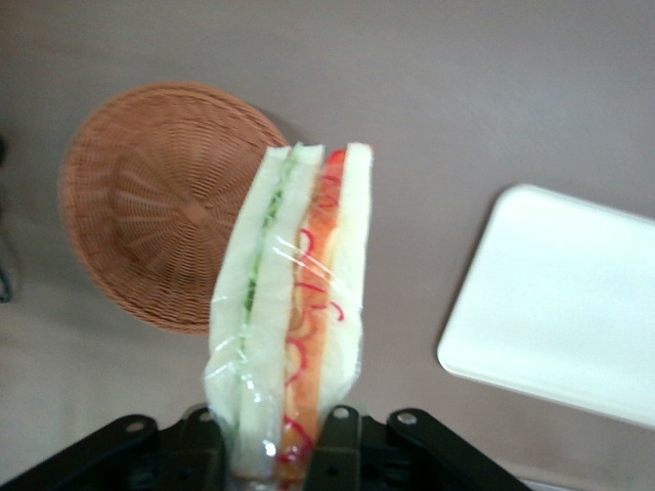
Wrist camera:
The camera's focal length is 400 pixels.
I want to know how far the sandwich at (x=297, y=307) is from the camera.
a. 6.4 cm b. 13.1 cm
b
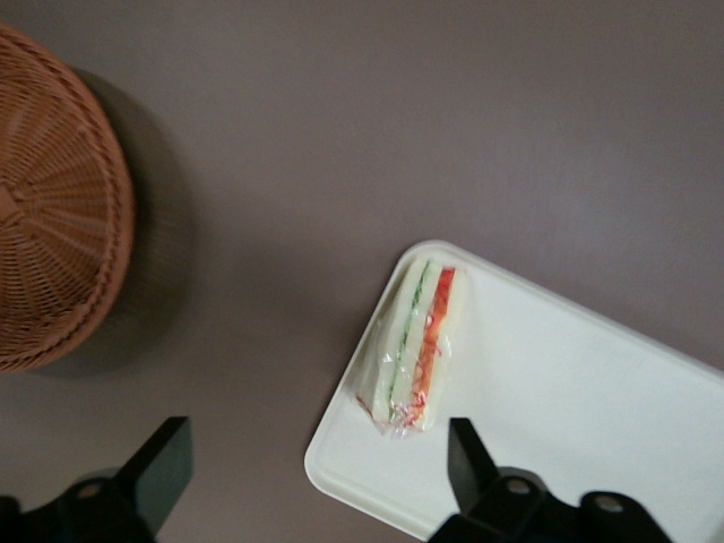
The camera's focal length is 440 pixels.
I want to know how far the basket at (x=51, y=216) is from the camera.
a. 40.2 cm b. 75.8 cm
a
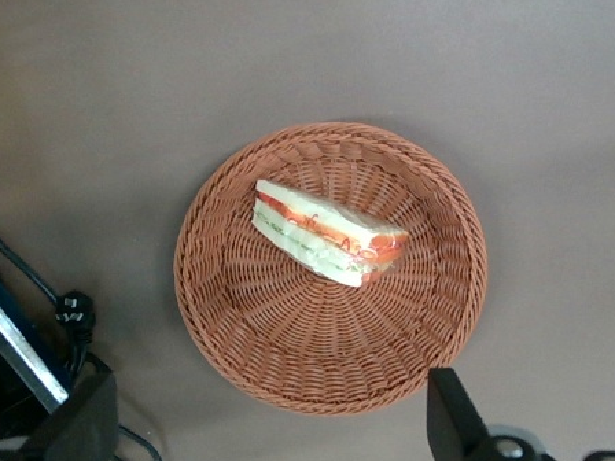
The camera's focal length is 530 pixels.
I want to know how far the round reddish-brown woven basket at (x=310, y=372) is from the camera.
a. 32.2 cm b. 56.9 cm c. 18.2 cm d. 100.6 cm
b
